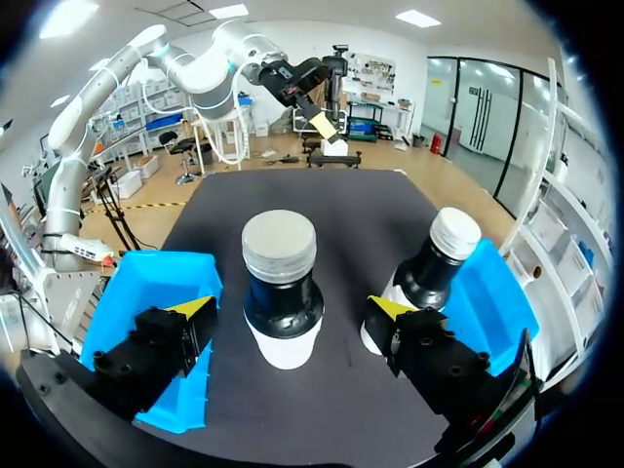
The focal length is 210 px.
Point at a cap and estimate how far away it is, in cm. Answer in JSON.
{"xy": [278, 236], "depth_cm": 10.1}
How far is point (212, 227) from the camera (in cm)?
41.1
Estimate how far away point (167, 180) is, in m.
2.237
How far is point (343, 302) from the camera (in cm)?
28.7
